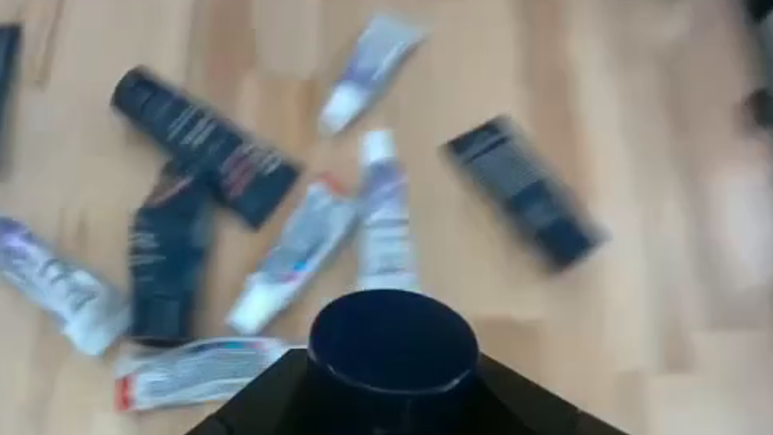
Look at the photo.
the white tube at (323,218) grasp width	25 mm
straight-line distance the dark tube at (393,344) to the white tube at (323,218)	195 mm
far object the dark tube at (393,344) vs the white tube at (323,218)	The white tube
